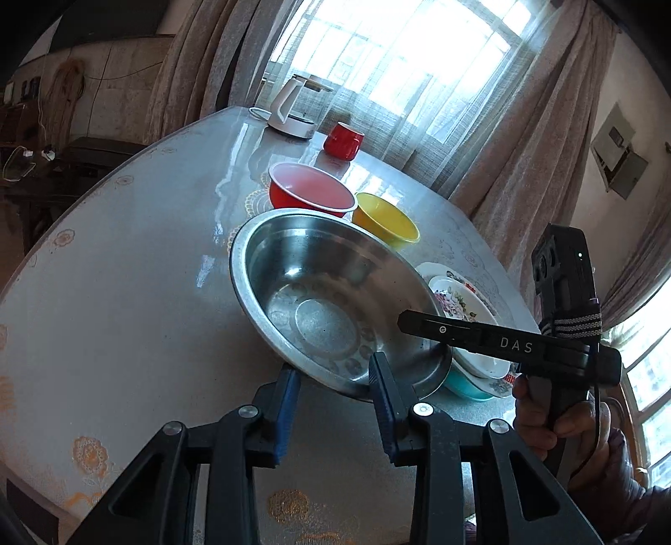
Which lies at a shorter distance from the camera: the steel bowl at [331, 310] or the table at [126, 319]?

table

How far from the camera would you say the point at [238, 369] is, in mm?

166

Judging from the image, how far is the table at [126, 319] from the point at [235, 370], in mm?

92

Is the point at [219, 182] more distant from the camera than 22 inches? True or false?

false

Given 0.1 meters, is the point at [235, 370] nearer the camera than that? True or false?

false

